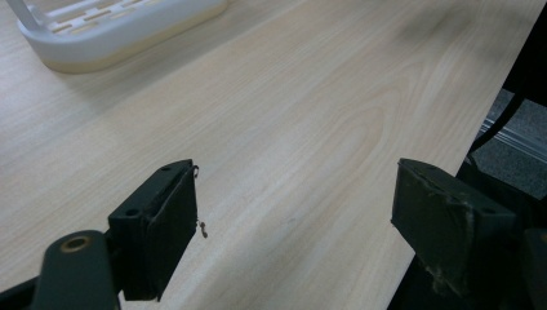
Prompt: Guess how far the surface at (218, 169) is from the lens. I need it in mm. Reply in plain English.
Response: 156 mm from the camera.

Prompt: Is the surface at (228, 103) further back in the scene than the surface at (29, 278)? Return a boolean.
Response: True

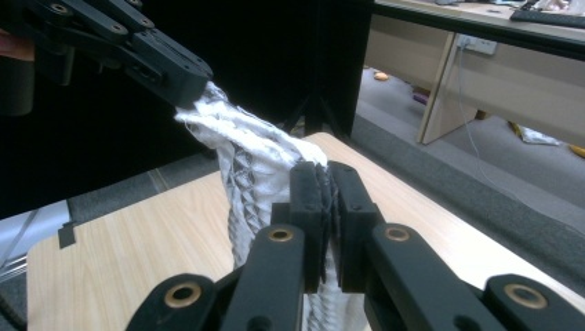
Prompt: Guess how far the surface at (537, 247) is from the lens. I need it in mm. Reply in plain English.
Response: 1222 mm from the camera.

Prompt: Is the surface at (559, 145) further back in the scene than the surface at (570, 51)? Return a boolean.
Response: True

